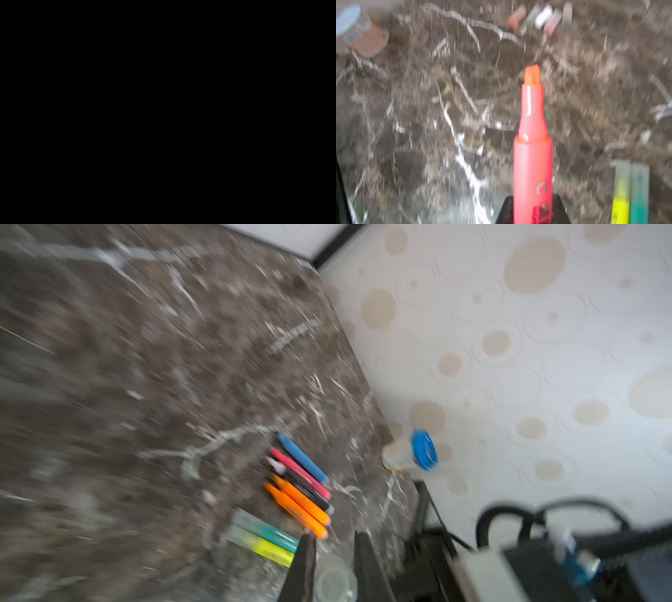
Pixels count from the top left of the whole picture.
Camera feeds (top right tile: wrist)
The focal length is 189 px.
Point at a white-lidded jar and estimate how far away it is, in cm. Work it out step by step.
Pixel: (356, 30)
Endpoints: (347, 46), (371, 19)
Apparent span = sqrt((371 - 347)^2 + (46 - 19)^2) = 36 px
Physical span: about 6.9 cm
Depth = focal length * physical span / apparent span = 189 * 6.9 / 36 = 36.2 cm
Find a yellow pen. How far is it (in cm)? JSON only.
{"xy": [619, 211], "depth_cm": 18.1}
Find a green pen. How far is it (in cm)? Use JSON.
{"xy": [638, 211], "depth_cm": 17.7}
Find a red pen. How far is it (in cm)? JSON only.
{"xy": [532, 141], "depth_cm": 7.1}
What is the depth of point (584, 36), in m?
0.291
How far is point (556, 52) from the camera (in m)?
0.292
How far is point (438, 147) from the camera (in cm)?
27.5
